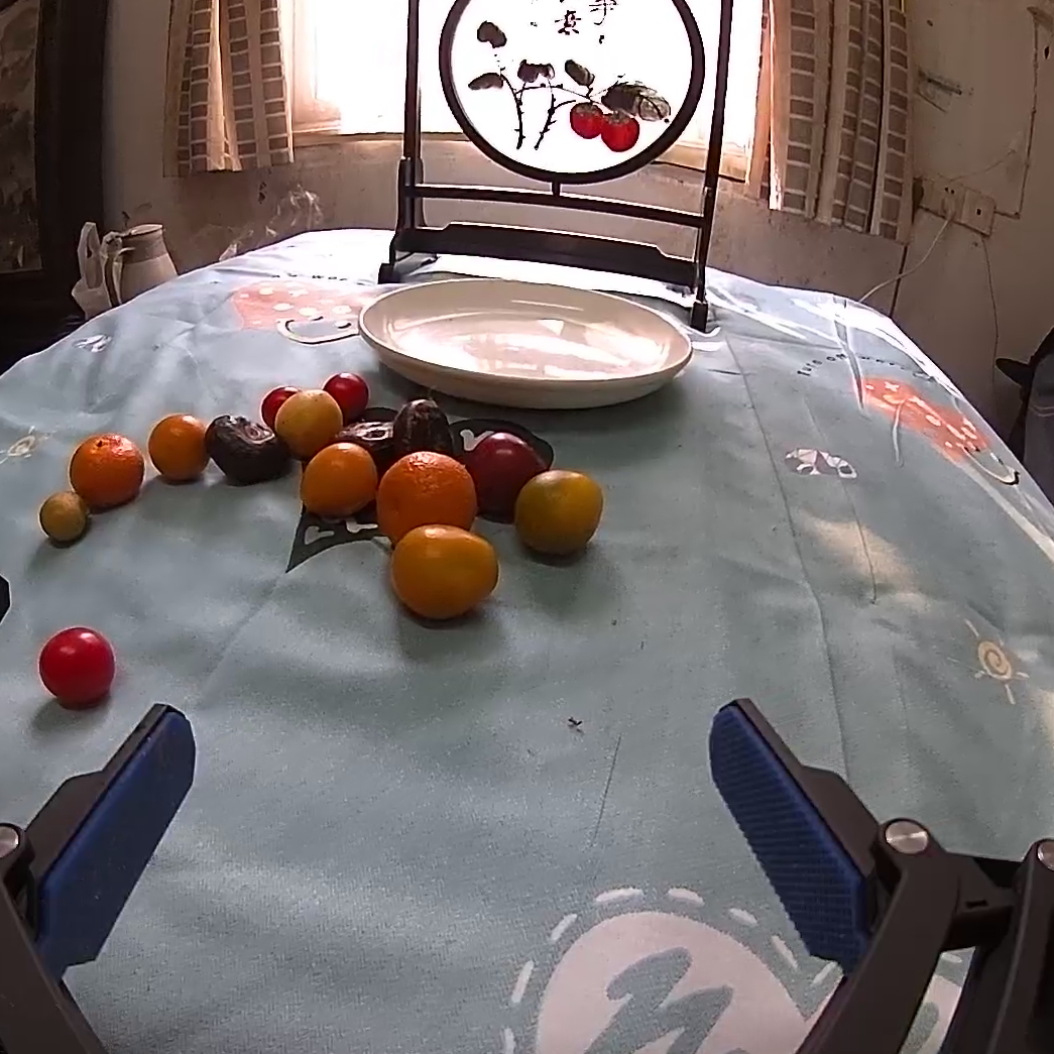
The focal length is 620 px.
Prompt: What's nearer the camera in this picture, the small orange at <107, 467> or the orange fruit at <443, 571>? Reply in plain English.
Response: Between the small orange at <107, 467> and the orange fruit at <443, 571>, the one closer to the camera is the orange fruit.

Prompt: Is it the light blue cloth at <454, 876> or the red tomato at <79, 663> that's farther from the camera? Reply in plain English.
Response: Given the light blue cloth at <454, 876> and the red tomato at <79, 663>, the farther one from the lens is the red tomato.

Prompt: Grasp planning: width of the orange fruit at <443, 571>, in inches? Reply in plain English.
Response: The width across the orange fruit at <443, 571> works out to 1.7 inches.

